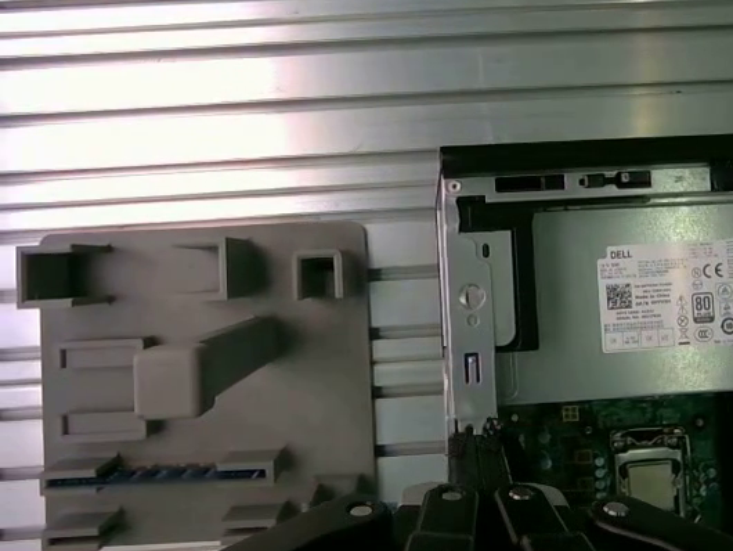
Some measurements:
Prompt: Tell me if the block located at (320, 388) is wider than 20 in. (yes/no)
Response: no

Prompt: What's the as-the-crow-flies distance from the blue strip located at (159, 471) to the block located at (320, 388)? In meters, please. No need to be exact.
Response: around 0.11 m

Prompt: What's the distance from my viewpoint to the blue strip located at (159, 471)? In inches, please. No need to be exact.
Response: around 14 in

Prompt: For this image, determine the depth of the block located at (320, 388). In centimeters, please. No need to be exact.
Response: around 37 cm

